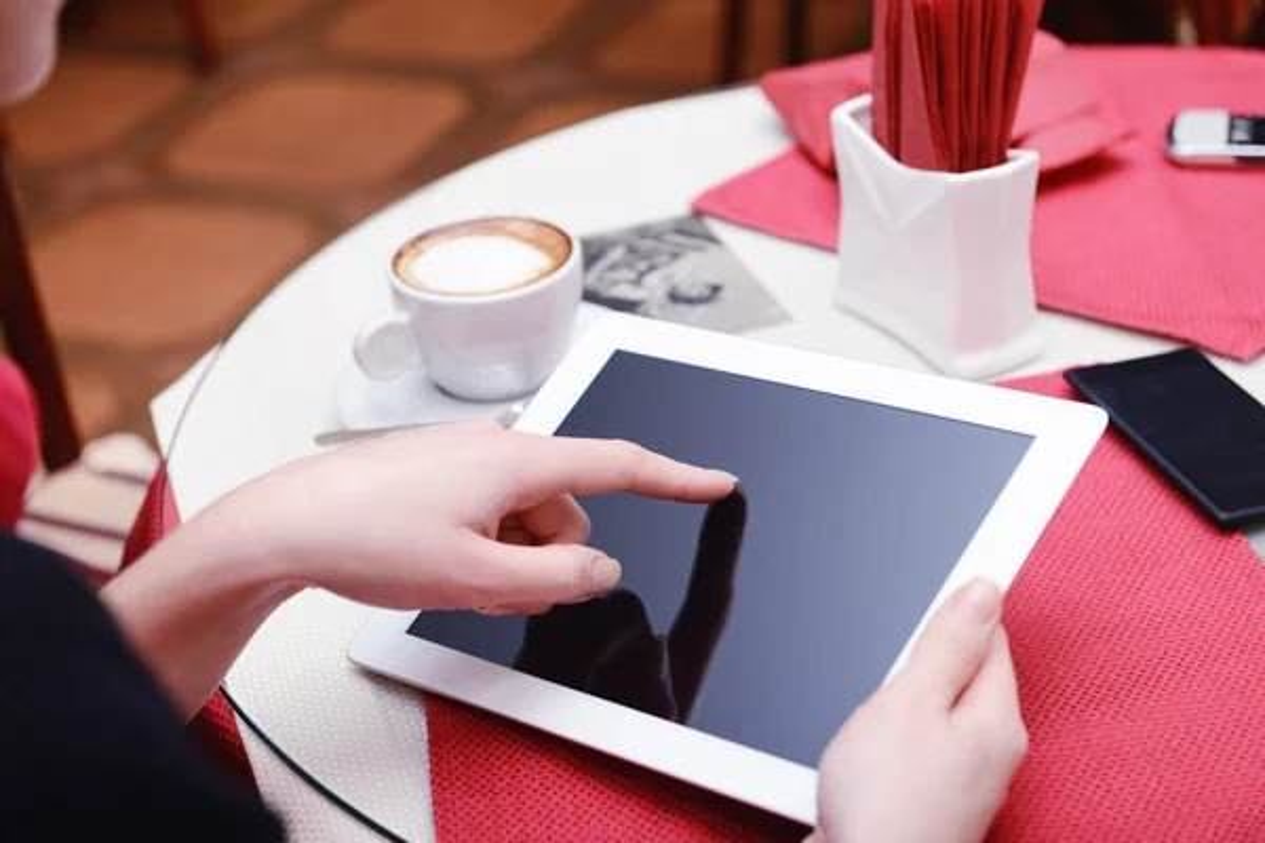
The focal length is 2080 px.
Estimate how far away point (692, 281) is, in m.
1.034
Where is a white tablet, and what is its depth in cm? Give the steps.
Pixel: (755, 563)
Endpoints: (376, 671), (1084, 405)
Span in pixels = √((1084 - 376)² + (671 - 405)²) = 756 px
Actual span ≈ 29.9 cm
Depth = focal length × actual span / span in pixels = 2080 × 29.9 / 756 = 82.3 cm
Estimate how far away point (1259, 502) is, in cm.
85.6
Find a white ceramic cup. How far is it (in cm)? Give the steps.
Pixel: (477, 331)
Endpoints: (355, 353), (574, 315)
Span in pixels = √((574 - 355)² + (353 - 315)²) = 222 px
Actual span ≈ 10.1 cm
Depth = focal length × actual span / span in pixels = 2080 × 10.1 / 222 = 94.6 cm
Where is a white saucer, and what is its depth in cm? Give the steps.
Pixel: (416, 393)
Endpoints: (334, 414), (604, 310)
Span in pixels = √((604 - 334)² + (414 - 310)²) = 289 px
Actual span ≈ 13.4 cm
Depth = focal length × actual span / span in pixels = 2080 × 13.4 / 289 = 96.4 cm
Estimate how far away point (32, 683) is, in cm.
63.7
